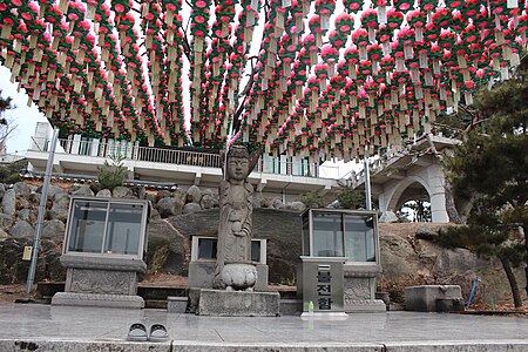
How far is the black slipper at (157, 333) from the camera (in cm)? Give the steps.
Edges: (148, 333), (168, 333)
True span across the view ~ 13.8 cm
Apparent span = 168 - 148 = 20 px
Focal length ~ 410 px
Depth = focal length * true span / apparent span = 410 * 13.8 / 20 = 282.9 cm
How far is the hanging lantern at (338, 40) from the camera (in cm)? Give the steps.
Edges: (329, 35), (345, 45)
True span across the view ~ 28.8 cm
Apparent span = sqrt((345 - 329)**2 + (45 - 35)**2) = 19 px
Depth = focal length * true span / apparent span = 410 * 28.8 / 19 = 621.5 cm
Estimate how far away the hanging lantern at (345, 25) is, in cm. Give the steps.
Edges: (344, 12), (344, 35)
True span across the view ~ 34.0 cm
Apparent span = 35 - 12 = 23 px
Depth = focal length * true span / apparent span = 410 * 34.0 / 23 = 606.1 cm
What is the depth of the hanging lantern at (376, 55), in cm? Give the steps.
Edges: (376, 43), (376, 65)
True span across the view ~ 35.9 cm
Apparent span = 65 - 43 = 22 px
Depth = focal length * true span / apparent span = 410 * 35.9 / 22 = 669.0 cm
